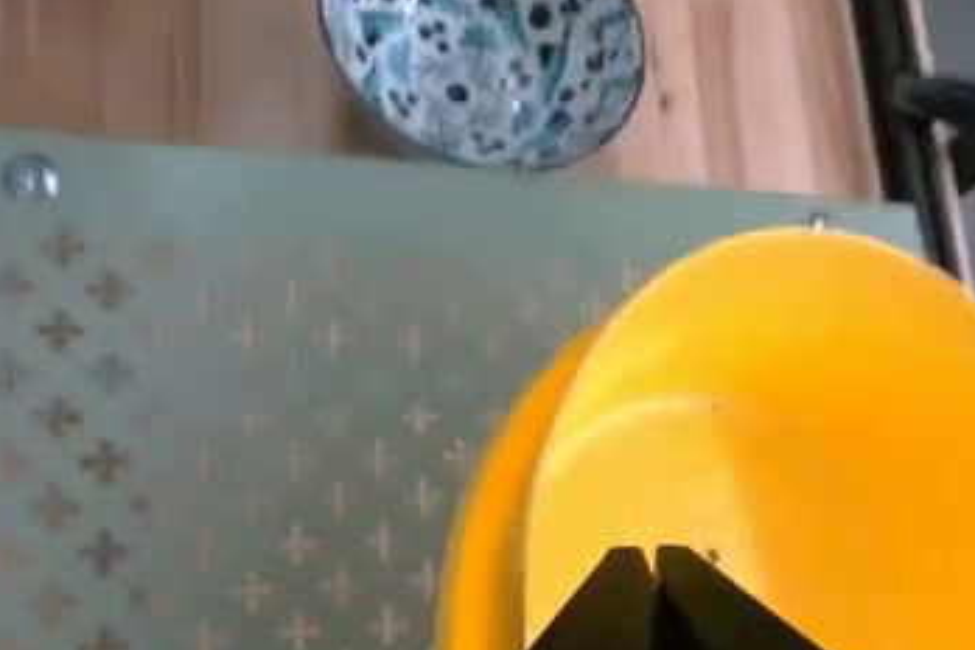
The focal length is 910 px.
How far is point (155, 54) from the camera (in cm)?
33.9
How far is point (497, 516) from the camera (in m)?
0.124
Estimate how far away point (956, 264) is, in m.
0.427
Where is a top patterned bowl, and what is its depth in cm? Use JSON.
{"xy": [477, 9], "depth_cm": 37.0}
